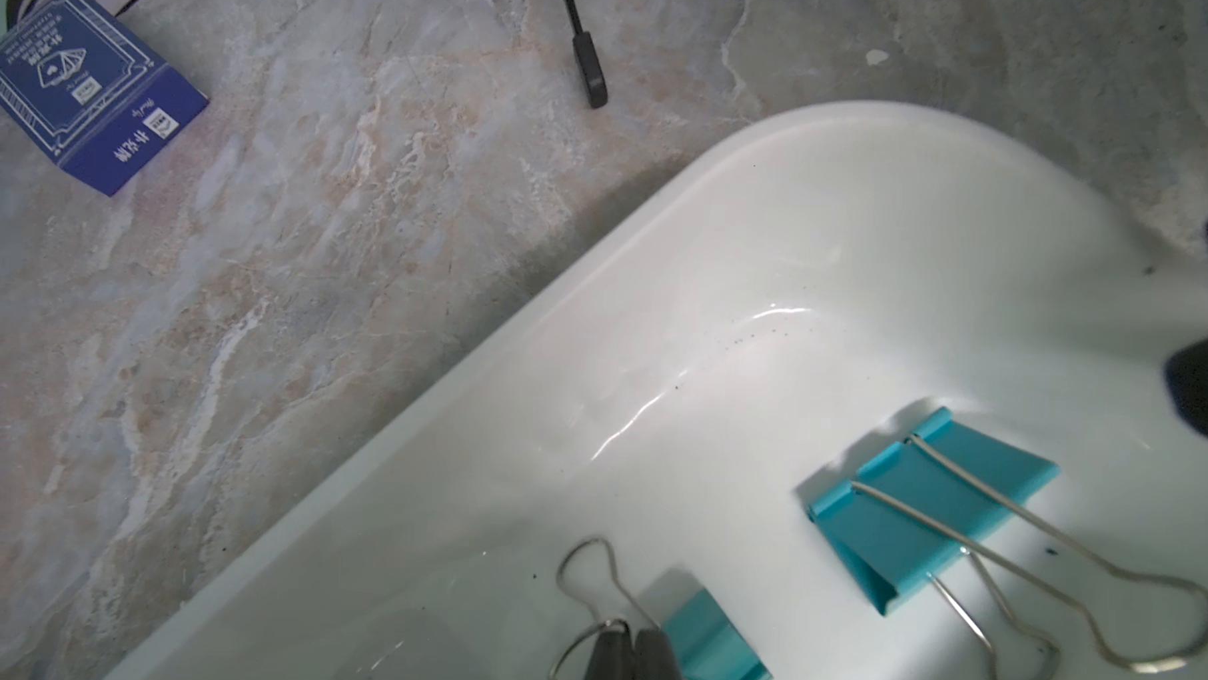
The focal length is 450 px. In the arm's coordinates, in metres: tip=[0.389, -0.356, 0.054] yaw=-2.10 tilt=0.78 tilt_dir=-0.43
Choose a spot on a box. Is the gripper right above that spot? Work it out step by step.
Box: at (104, 109)
Spot straight below the gripper: (645, 625)
Error right in the image: about -0.223 m
Error up in the image: about 0.187 m
Image right, in the arm's axes = (cos(yaw), sin(yaw)) = (cos(-2.10), sin(-2.10)) = (-0.505, -0.863)
Image up, in the arm's axes = (-sin(yaw), cos(yaw)) = (0.863, -0.505)
Move = error right * image right + error up * image up = -0.223 * (-0.505, -0.863) + 0.187 * (0.863, -0.505) = (0.274, 0.098) m
Goal = tip + move = (0.389, -0.356) + (0.274, 0.098) = (0.663, -0.258) m
Distance to move = sqrt(0.274^2 + 0.098^2) = 0.291 m
Lined up (within 0.02 m)? 0.291 >= 0.02, so no
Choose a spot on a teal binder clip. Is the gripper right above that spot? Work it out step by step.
Teal binder clip: at (939, 489)
Spot straight below the gripper: (645, 625)
Error right in the image: about 0.081 m
Error up in the image: about 0.034 m
Image right, in the arm's axes = (cos(yaw), sin(yaw)) = (cos(-2.10), sin(-2.10)) = (-0.505, -0.863)
Image up, in the arm's axes = (-sin(yaw), cos(yaw)) = (0.863, -0.505)
Move = error right * image right + error up * image up = 0.081 * (-0.505, -0.863) + 0.034 * (0.863, -0.505) = (-0.012, -0.087) m
Goal = tip + move = (0.389, -0.356) + (-0.012, -0.087) = (0.377, -0.443) m
Distance to move = sqrt((-0.012)^2 + (-0.087)^2) = 0.088 m
Lined up (within 0.02 m)? 0.088 >= 0.02, so no
